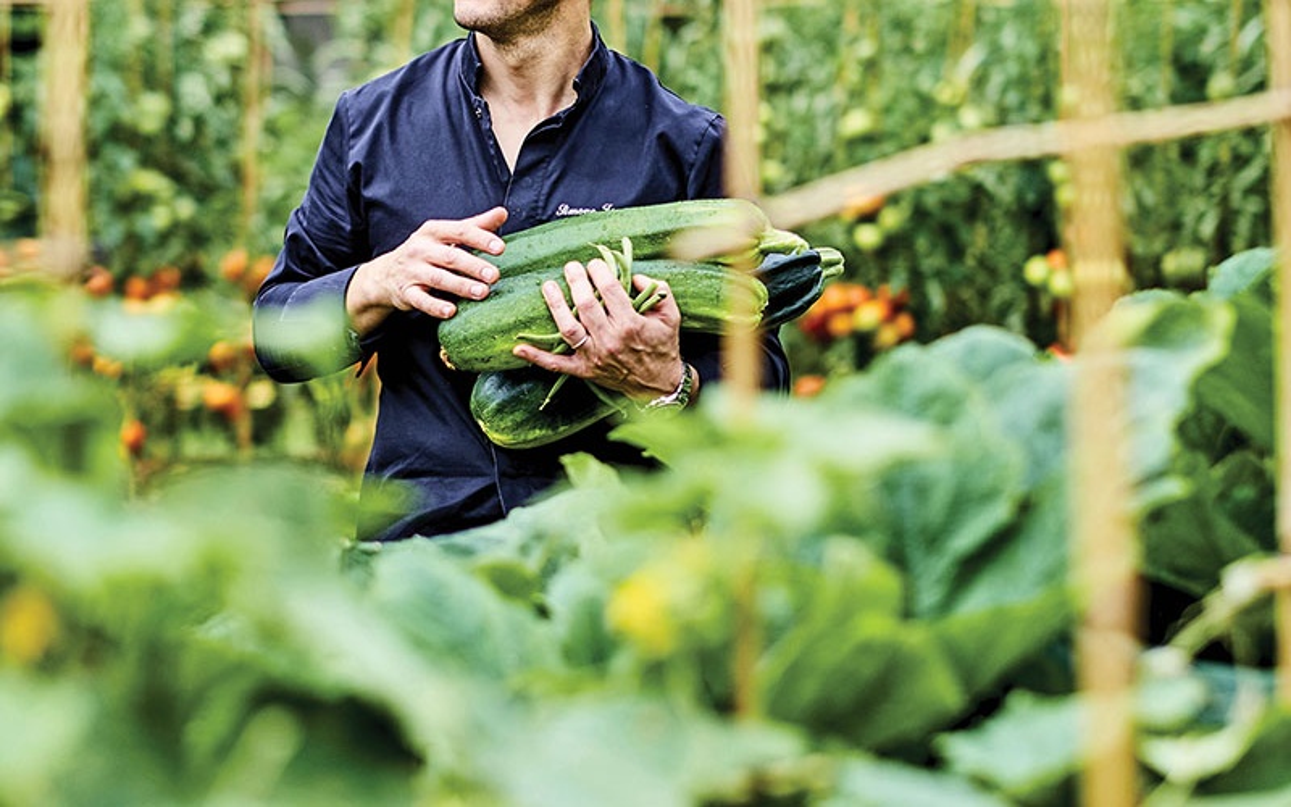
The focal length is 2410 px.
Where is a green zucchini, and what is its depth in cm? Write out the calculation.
Location: (530, 310)
Endpoints: (439, 333), (762, 284)
Apparent span = sqrt((762 - 439)^2 + (333 - 284)^2) = 327 px
Real span ≈ 36.1 cm
Distance = focal length * real span / apparent span = 2410 * 36.1 / 327 = 266.1 cm
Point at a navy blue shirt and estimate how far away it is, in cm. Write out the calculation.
Location: (459, 178)
Endpoints: (362, 536), (594, 33)
Apparent span = sqrt((594 - 362)^2 + (536 - 33)^2) = 554 px
Real span ≈ 65.7 cm
Distance = focal length * real span / apparent span = 2410 * 65.7 / 554 = 285.8 cm
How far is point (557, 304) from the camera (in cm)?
261.7
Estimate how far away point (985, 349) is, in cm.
184.9
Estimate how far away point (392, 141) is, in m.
2.874
